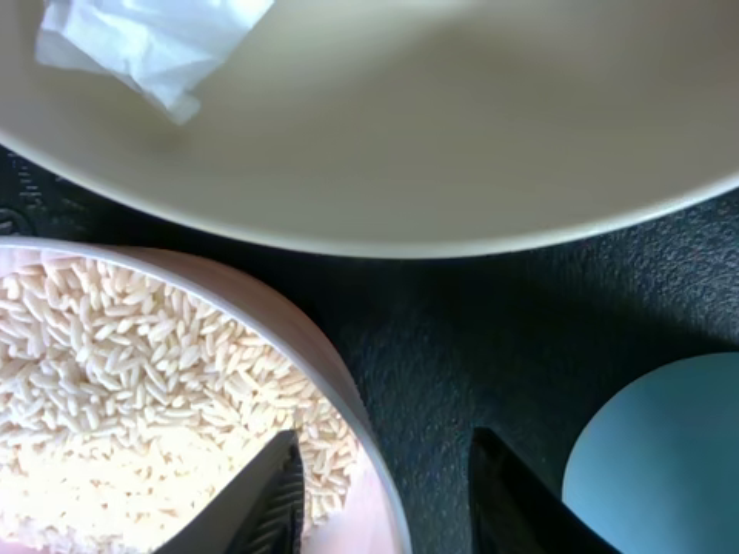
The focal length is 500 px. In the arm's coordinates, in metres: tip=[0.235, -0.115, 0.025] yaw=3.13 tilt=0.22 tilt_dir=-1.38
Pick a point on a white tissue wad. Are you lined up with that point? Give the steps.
White tissue wad: at (157, 43)
Going straight down, the gripper lands at: (391, 379)
Error right in the image ≈ -0.033 m
Error up in the image ≈ 0.072 m
Image right, in the arm's axes = (cos(yaw), sin(yaw)) = (cos(3.13), sin(3.13)) = (-1.000, 0.012)
Image up, in the arm's axes = (-sin(yaw), cos(yaw)) = (-0.012, -1.000)
Move = error right × image right + error up × image up = -0.033 × (-1.000, 0.012) + 0.072 × (-0.012, -1.000) = (0.032, -0.072) m
Target = tip + move = (0.235, -0.115) + (0.032, -0.072) = (0.267, -0.187) m
Distance to move = √(0.032² + (-0.072)²) = 0.079 m
Lined up (within 0.02 m)? 0.079 ≥ 0.02, so no
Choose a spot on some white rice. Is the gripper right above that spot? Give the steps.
White rice: at (102, 397)
Going straight down, the gripper lands at: (391, 379)
Error right in the image ≈ -0.063 m
Error up in the image ≈ 0.004 m
Image right, in the arm's axes = (cos(yaw), sin(yaw)) = (cos(3.13), sin(3.13)) = (-1.000, 0.012)
Image up, in the arm's axes = (-sin(yaw), cos(yaw)) = (-0.012, -1.000)
Move = error right × image right + error up × image up = -0.063 × (-1.000, 0.012) + 0.004 × (-0.012, -1.000) = (0.063, -0.005) m
Target = tip + move = (0.235, -0.115) + (0.063, -0.005) = (0.298, -0.120) m
Distance to move = √(0.063² + (-0.005)²) = 0.063 m
Lined up (within 0.02 m)? 0.063 ≥ 0.02, so no
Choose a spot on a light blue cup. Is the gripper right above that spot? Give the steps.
Light blue cup: at (724, 463)
Going straight down, the gripper lands at: (391, 379)
Error right in the image ≈ 0.067 m
Error up in the image ≈ -0.002 m
Image right, in the arm's axes = (cos(yaw), sin(yaw)) = (cos(3.13), sin(3.13)) = (-1.000, 0.012)
Image up, in the arm's axes = (-sin(yaw), cos(yaw)) = (-0.012, -1.000)
Move = error right × image right + error up × image up = 0.067 × (-1.000, 0.012) + (-0.002) × (-0.012, -1.000) = (-0.067, 0.003) m
Target = tip + move = (0.235, -0.115) + (-0.067, 0.003) = (0.168, -0.112) m
Distance to move = √((-0.067)² + 0.003²) = 0.067 m
Lined up (within 0.02 m)? 0.067 ≥ 0.02, so no
